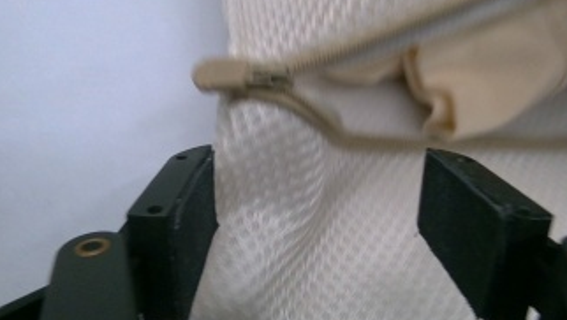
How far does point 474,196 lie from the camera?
7.7 centimetres

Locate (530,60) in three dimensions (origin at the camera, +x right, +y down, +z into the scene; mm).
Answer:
(97, -39, 151)

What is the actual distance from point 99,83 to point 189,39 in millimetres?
43

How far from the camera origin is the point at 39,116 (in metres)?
0.143

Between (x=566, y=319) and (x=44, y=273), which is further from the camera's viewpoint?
(x=44, y=273)

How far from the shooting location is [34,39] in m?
0.165

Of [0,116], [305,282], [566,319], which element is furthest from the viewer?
[0,116]

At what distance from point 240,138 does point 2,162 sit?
0.095 meters

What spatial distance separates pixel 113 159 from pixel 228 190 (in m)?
0.061

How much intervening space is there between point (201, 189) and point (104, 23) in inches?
5.00

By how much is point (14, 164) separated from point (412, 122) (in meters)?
0.148

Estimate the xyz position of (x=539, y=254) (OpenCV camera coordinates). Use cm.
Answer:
(4.6, 1.7, 6.9)

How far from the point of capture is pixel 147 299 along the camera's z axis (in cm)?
6.9

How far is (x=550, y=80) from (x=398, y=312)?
11.2 centimetres

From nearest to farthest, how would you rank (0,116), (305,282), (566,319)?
1. (566,319)
2. (305,282)
3. (0,116)

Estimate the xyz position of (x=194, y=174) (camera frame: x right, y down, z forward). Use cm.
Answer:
(-2.0, 0.3, 8.4)

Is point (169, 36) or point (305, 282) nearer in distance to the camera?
point (305, 282)

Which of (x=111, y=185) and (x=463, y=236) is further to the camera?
(x=111, y=185)

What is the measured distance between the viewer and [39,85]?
0.152 metres

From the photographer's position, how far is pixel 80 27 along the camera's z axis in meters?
0.170

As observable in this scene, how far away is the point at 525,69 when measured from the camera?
0.152 meters

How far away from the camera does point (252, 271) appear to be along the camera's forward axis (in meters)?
0.094

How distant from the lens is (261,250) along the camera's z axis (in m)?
0.096
